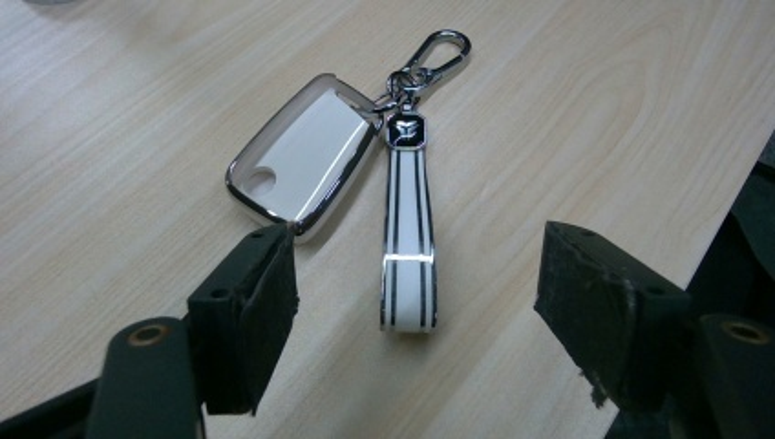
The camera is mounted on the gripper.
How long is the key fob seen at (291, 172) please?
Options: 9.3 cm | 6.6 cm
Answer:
6.6 cm
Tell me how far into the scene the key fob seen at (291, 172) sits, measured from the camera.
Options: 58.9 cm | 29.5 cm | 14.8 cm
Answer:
14.8 cm
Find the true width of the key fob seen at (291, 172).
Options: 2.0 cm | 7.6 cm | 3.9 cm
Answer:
3.9 cm
